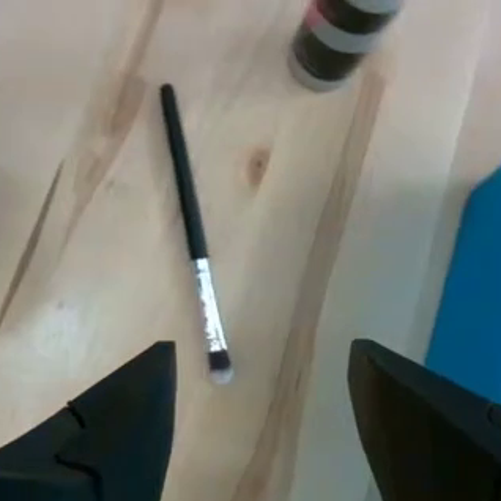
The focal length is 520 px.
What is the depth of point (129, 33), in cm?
24.0
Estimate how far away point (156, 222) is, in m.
0.229
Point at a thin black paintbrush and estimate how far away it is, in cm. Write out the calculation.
Pixel: (219, 361)
Endpoints: (163, 85), (224, 382)
Size in the image = sqrt((224 - 163)^2 + (382 - 85)^2) = 303 px
Physical size ≈ 13.6 cm
Distance = focal length * physical size / size in the image = 520 * 13.6 / 303 = 23.3 cm
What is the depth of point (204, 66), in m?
0.243
